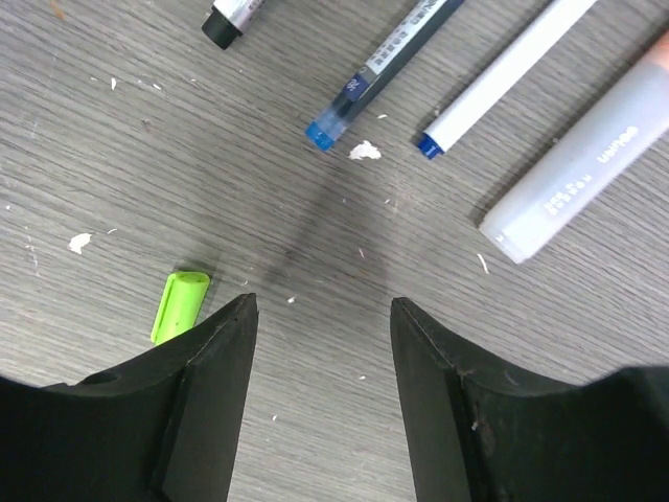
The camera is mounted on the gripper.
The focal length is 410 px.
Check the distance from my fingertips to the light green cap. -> 5.2 cm
